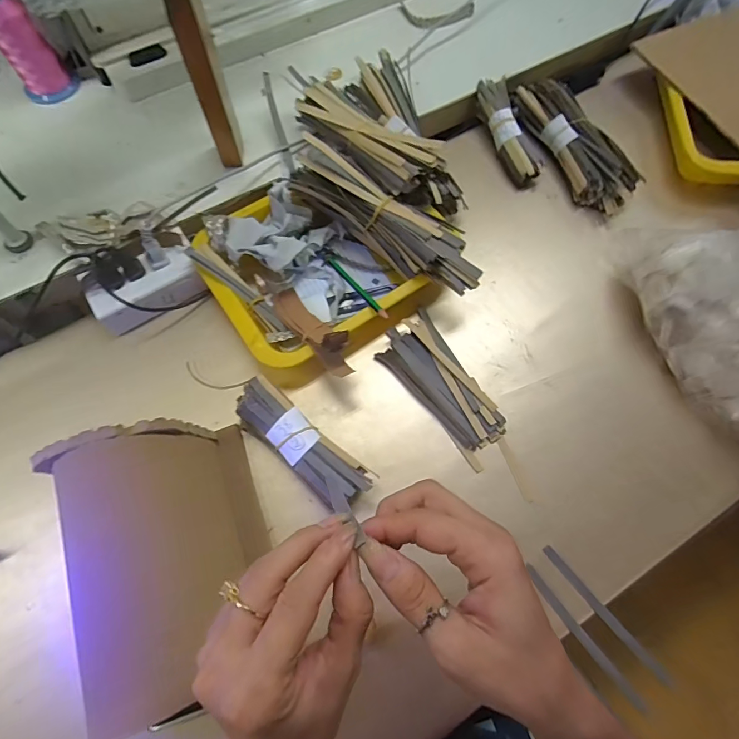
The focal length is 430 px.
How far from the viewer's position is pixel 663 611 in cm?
103.4

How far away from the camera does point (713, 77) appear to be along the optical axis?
2.038ft

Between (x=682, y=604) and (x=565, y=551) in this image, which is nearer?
(x=565, y=551)

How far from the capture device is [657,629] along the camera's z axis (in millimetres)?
1034

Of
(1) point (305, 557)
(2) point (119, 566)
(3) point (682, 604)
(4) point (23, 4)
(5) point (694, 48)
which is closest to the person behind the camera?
(1) point (305, 557)

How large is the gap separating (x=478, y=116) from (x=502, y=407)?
0.403 m

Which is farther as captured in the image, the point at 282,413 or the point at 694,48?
the point at 694,48

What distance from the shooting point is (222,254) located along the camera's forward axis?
472 millimetres

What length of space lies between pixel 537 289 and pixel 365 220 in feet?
0.684

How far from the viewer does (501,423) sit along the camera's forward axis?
0.431 meters

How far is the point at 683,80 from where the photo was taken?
0.629m

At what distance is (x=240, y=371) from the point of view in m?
0.469

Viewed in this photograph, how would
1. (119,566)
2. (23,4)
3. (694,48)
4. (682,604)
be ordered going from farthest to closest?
(682,604), (694,48), (23,4), (119,566)

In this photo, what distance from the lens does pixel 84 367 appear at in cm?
47.6

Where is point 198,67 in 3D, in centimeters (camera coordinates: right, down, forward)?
(-15.8, -28.0, 40.3)

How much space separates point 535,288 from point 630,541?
27.4 centimetres

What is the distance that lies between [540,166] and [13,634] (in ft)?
2.391

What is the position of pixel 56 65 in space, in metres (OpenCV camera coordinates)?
(-0.394, -0.382, 0.547)

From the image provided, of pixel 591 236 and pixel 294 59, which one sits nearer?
pixel 591 236

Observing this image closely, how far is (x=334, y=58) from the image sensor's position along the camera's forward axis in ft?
1.950

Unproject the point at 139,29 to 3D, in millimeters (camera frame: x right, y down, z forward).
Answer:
(-296, -439, 561)

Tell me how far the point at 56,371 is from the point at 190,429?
210 mm

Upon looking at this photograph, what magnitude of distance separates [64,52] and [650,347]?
30.63 inches
